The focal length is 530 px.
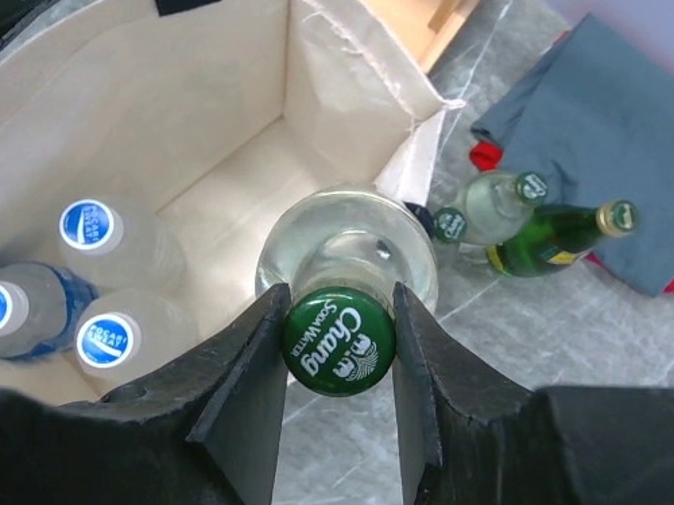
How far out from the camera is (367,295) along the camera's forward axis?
0.125 meters

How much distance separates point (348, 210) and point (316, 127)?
0.298m

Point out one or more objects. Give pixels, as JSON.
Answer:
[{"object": "green-capped clear glass bottle", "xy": [347, 241]}]

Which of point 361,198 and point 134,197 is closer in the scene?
point 361,198

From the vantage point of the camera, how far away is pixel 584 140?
54.0 cm

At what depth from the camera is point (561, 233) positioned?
44.1cm

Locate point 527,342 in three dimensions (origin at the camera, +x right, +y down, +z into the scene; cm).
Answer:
(20.4, 9.7, 56.2)

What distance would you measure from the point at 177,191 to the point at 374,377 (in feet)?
1.524

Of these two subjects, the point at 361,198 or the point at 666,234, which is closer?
the point at 361,198

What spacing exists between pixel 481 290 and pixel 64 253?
399mm

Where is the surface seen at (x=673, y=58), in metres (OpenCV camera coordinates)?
(0.383, -0.221, 0.573)

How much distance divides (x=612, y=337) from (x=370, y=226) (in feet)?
1.696

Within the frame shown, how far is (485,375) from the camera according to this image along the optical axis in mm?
85

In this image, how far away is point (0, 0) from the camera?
8.66 inches

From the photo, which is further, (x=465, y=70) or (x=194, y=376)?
(x=465, y=70)

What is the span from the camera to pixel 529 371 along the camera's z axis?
21.96 inches

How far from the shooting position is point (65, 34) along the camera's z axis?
28.5 centimetres

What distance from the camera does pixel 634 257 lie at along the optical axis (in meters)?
0.543
